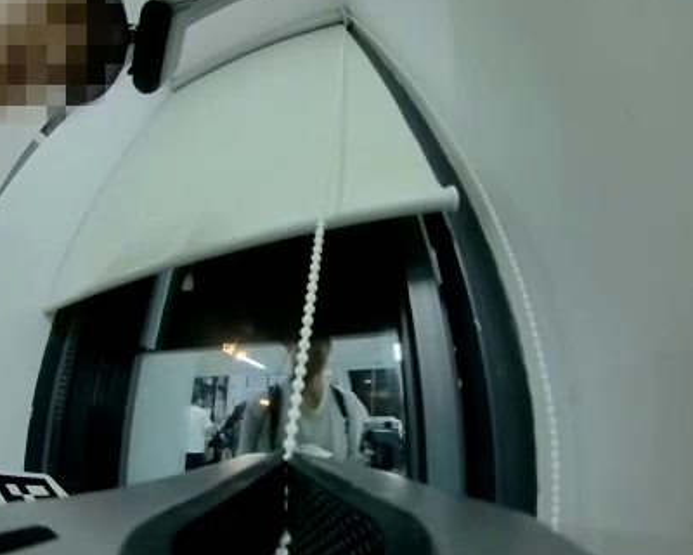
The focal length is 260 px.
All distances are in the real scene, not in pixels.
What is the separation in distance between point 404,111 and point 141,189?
1.677 ft

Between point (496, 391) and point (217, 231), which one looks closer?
point (496, 391)

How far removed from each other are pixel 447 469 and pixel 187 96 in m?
1.133

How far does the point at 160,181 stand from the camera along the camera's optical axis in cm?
42.8

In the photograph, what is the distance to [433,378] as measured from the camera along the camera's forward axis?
0.232m

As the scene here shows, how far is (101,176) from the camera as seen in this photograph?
515mm

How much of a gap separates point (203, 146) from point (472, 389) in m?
0.582

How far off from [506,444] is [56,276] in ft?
2.574

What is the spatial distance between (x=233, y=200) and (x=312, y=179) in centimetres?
11.3

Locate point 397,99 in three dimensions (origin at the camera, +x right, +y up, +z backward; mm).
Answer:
(95, 302, -423)

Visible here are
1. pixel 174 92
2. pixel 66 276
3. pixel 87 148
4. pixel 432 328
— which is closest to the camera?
pixel 432 328

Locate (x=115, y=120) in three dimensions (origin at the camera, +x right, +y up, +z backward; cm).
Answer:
(-66.9, 52.5, -57.1)

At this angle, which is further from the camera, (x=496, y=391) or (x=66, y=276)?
(x=66, y=276)

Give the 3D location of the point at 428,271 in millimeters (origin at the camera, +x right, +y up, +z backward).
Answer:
(90, 8, -290)

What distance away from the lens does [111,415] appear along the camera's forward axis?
38.6 cm

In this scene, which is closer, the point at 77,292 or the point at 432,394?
the point at 432,394

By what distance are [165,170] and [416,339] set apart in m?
0.548

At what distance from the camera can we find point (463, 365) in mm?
233

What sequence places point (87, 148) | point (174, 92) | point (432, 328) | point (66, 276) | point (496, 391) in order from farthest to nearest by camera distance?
point (174, 92) > point (87, 148) > point (66, 276) > point (432, 328) > point (496, 391)

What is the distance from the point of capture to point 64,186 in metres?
0.404

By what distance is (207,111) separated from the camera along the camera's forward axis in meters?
0.567

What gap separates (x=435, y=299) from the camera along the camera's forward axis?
0.272m

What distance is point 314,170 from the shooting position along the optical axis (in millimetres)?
329
